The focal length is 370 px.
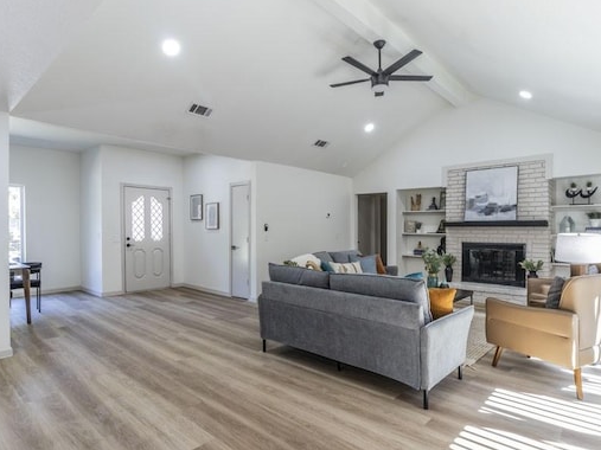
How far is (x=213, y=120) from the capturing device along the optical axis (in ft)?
16.1

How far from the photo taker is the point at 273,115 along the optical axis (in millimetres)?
5216

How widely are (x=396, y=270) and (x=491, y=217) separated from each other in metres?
1.92

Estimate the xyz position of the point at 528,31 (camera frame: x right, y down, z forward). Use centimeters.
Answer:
(189, -162, 315)

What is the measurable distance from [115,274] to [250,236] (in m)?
2.77

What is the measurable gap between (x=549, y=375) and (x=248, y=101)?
4.35 meters

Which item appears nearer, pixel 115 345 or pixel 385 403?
pixel 385 403

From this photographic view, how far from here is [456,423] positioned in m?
2.46

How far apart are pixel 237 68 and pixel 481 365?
396 centimetres

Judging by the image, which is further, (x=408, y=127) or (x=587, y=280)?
(x=408, y=127)

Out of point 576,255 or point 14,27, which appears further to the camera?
point 576,255

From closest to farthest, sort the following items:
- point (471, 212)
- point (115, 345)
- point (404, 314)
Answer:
point (404, 314)
point (115, 345)
point (471, 212)

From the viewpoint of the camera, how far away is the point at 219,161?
275 inches

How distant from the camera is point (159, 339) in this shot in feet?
13.8

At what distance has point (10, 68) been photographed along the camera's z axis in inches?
103

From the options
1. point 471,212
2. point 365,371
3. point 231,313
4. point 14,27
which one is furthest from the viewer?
point 471,212

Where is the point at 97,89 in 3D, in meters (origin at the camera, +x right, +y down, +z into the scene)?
(-2.13, -1.42, 3.80)

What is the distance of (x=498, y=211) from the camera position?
6.30 metres

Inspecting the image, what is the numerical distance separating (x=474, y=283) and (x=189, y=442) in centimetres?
573

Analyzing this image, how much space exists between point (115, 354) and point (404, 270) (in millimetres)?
5729

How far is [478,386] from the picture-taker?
9.94ft

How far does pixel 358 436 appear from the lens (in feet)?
7.47

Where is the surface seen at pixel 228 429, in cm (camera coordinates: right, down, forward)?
(-47, 133, 234)
